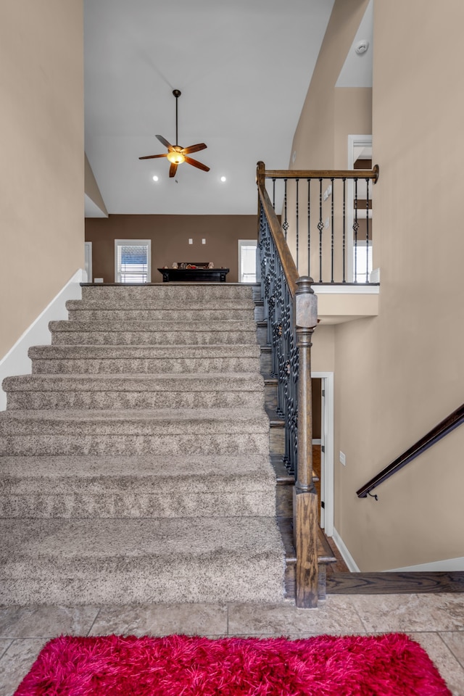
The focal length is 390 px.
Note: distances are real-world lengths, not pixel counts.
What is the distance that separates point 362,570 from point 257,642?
9.11 feet

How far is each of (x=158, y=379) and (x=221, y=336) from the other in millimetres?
764

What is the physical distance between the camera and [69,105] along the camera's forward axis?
365 cm

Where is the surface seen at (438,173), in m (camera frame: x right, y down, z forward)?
(1.27, -1.07, 2.38)

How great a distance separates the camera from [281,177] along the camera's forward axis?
12.5 feet

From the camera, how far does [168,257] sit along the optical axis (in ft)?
31.3

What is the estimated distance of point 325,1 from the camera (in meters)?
5.10

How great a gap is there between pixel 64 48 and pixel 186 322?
2728 mm

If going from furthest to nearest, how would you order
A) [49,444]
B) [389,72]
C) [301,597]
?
[389,72] → [49,444] → [301,597]

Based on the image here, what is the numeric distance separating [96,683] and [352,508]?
336cm

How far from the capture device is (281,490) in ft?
6.14

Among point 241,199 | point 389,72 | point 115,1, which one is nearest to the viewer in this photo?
point 389,72

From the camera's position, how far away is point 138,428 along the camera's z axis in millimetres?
2166

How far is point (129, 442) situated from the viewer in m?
2.16

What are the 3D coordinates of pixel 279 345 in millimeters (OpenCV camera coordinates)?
(284, -15, 2320)

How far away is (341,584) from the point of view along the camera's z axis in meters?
1.54

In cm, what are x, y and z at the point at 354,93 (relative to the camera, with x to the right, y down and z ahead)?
(148, -305, 466)

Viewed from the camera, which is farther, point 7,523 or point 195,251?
point 195,251

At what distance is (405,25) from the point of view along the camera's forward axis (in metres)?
2.84

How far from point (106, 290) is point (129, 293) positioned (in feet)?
0.78

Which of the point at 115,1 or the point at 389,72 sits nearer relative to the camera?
the point at 389,72

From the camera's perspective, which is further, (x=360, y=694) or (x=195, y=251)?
(x=195, y=251)

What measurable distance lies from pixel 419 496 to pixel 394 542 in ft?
2.02
